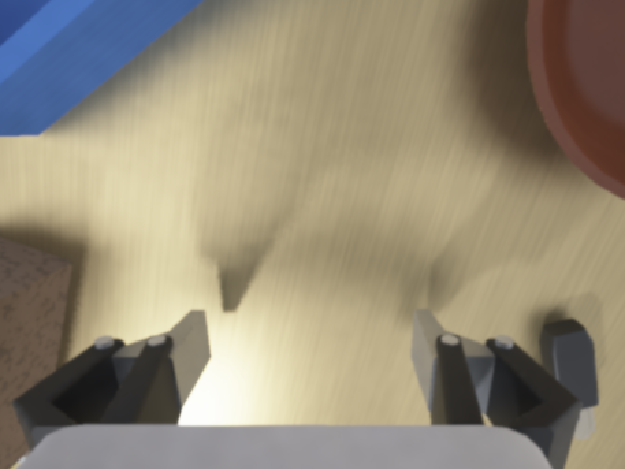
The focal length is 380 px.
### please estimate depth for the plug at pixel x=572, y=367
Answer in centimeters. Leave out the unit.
12.8

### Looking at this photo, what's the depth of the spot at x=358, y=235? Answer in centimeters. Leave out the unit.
13.2

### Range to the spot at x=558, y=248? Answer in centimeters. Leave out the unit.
12.9

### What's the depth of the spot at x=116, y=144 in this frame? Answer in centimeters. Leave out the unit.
13.0

